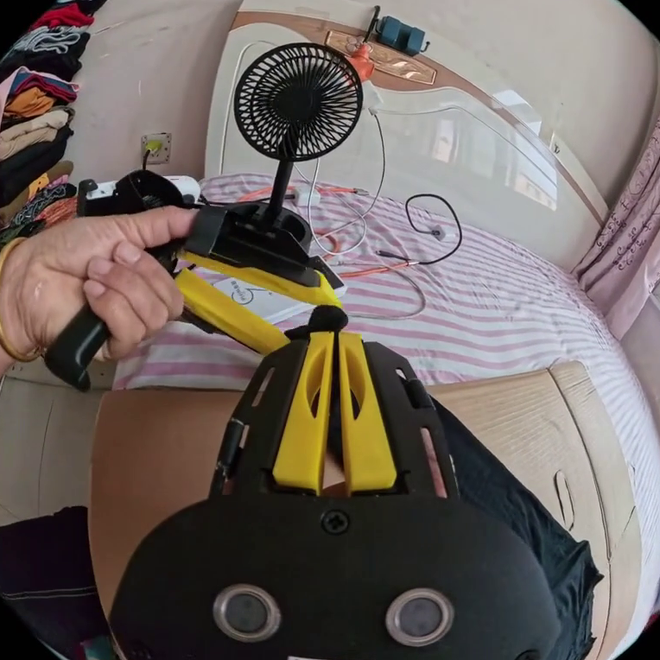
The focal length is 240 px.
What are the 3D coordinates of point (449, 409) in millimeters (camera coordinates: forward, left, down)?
(347, -191, 126)

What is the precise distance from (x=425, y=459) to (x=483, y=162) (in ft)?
3.711

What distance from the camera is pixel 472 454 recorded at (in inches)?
11.50

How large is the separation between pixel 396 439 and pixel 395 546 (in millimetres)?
32

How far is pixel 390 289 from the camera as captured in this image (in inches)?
20.23

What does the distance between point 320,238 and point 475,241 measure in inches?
27.31

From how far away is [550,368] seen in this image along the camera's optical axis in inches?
19.84

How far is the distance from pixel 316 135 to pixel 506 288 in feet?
2.550

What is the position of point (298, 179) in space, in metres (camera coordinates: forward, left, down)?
(0.667, 0.100, -0.466)

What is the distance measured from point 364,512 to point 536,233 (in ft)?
5.293

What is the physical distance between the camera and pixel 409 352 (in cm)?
41.2

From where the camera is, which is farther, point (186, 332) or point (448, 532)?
point (186, 332)

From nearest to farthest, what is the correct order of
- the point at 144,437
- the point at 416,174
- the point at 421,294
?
1. the point at 144,437
2. the point at 421,294
3. the point at 416,174

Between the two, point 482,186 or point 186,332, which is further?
point 482,186

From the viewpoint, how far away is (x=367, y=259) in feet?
1.849

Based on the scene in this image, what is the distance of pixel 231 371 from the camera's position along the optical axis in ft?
0.987

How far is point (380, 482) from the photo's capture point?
5.7 centimetres

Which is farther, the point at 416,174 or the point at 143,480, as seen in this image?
the point at 416,174

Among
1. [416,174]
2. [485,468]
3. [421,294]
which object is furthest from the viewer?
[416,174]

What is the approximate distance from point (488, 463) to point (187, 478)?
0.405 metres

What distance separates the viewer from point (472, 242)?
0.834m

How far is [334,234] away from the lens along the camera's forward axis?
587mm

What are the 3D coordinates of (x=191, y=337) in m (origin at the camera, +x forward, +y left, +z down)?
(0.319, 0.201, 0.010)
